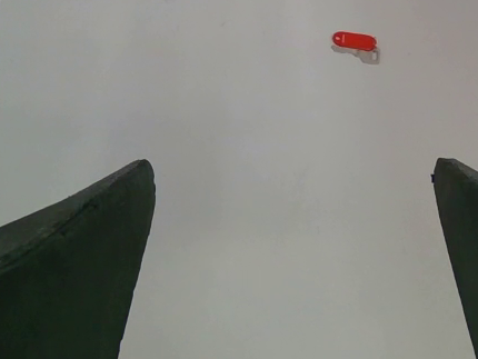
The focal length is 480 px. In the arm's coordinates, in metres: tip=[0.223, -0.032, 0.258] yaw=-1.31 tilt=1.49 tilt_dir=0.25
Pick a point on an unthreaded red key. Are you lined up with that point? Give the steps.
Unthreaded red key: pixel (350, 40)
Spot straight below the gripper: (263, 328)
Gap right in the image ≈ 0.081 m
Gap up in the image ≈ 0.290 m
Image right, in the arm's axes = (cos(yaw), sin(yaw)) = (cos(-1.31), sin(-1.31)) = (0.258, -0.966)
Image up, in the arm's axes = (-sin(yaw), cos(yaw)) = (0.966, 0.258)
Move = gap right × image right + gap up × image up = 0.081 × (0.258, -0.966) + 0.290 × (0.966, 0.258) = (0.301, -0.003) m
Goal = tip + move = (0.223, -0.032) + (0.301, -0.003) = (0.524, -0.035) m
Distance to move = √(0.301² + (-0.003)²) = 0.301 m
Lined up (within 0.02 m)? 0.301 ≥ 0.02, so no
